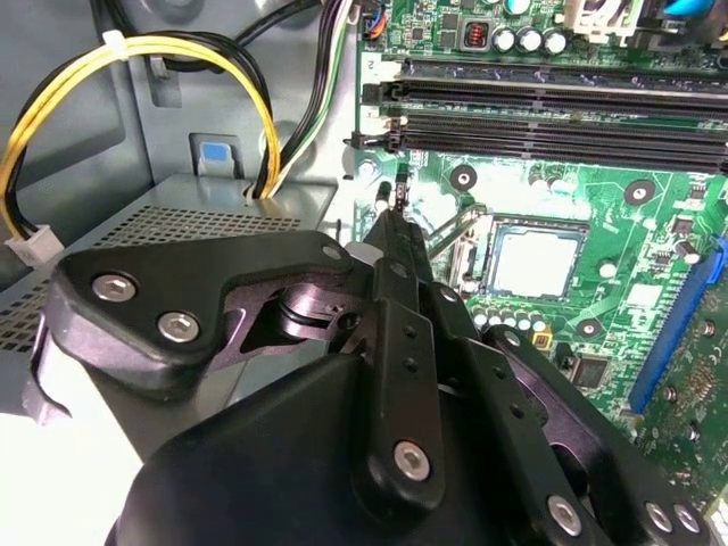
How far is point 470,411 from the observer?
88 mm

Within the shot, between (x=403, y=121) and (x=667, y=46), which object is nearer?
(x=667, y=46)

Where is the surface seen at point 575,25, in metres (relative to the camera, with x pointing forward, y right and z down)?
(0.145, 0.069, -0.080)

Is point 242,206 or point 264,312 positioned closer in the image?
point 264,312

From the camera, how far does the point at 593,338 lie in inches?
9.33

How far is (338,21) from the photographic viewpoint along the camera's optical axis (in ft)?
0.561

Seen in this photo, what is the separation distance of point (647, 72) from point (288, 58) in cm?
14.3

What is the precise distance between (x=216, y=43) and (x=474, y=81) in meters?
0.085

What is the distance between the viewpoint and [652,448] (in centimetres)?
22.9

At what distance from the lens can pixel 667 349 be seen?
221 millimetres

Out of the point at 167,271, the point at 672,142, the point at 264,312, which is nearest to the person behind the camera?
the point at 167,271

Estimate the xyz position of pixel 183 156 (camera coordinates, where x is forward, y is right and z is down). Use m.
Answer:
(0.227, -0.091, -0.058)

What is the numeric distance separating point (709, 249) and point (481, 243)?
0.331ft

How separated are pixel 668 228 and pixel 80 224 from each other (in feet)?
0.853

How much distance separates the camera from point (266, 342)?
4.20 inches

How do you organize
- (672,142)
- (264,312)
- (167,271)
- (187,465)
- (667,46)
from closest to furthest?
(187,465), (167,271), (264,312), (667,46), (672,142)

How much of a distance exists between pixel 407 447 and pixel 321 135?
0.567 ft

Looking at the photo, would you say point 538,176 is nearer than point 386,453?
No

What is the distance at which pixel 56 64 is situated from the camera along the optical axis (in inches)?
6.53

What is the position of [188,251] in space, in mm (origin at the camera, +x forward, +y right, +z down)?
(88, -34, -4)

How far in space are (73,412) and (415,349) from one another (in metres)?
0.060

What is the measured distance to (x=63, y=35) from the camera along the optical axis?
0.551 feet

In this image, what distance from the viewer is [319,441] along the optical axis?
67 millimetres
